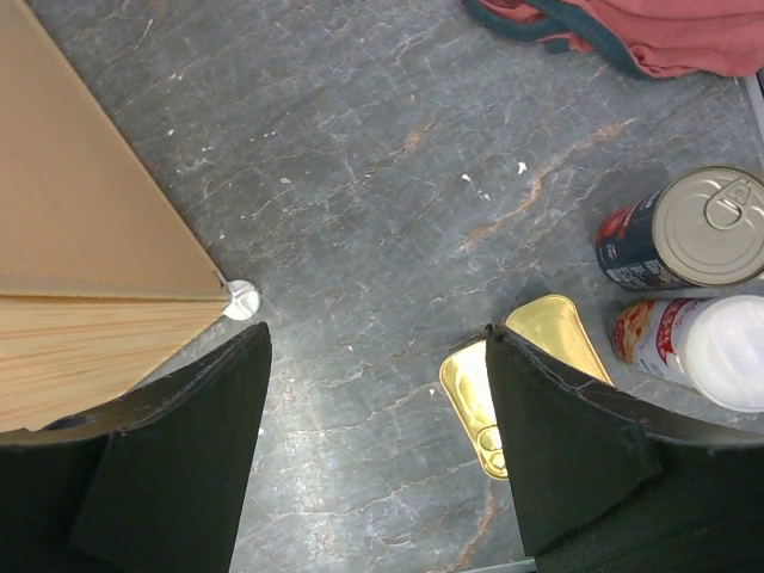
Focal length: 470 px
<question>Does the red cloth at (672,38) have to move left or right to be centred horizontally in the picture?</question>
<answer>left</answer>
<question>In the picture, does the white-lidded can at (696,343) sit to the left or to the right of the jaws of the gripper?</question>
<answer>right</answer>
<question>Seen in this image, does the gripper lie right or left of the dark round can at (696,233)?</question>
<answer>left</answer>
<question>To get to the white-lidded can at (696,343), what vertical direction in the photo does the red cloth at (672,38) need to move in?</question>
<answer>down</answer>
